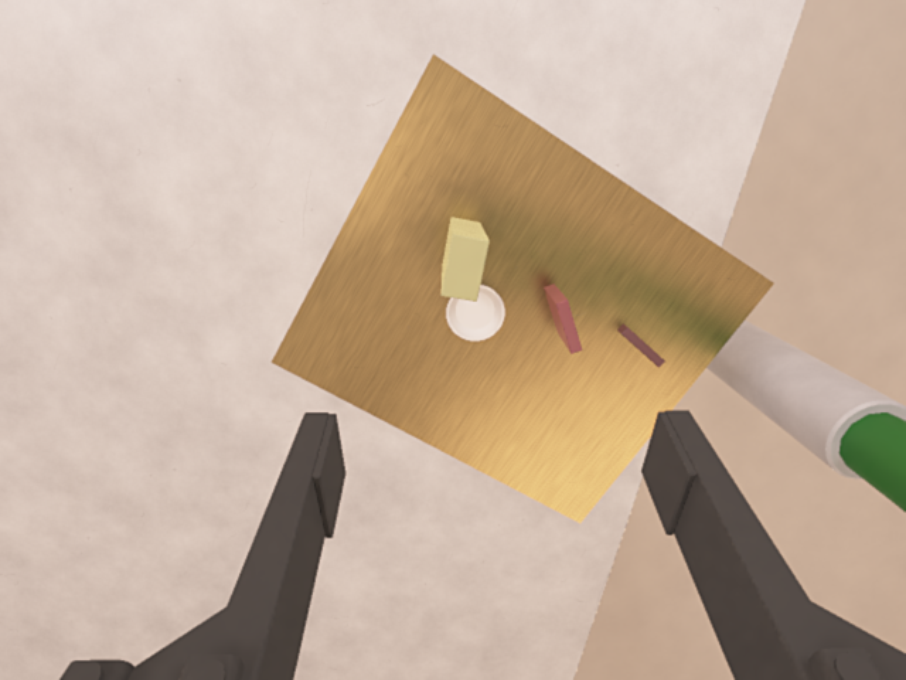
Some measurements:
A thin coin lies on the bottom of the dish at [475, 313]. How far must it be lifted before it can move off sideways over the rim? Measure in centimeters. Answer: 1
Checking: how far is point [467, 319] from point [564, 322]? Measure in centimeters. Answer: 10
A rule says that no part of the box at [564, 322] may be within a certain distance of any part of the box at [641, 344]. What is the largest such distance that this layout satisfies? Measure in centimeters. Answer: 5
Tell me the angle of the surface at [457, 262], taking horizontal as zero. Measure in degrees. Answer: 0
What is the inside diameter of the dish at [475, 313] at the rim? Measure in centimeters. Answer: 5
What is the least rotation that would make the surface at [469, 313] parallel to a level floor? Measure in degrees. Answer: 0
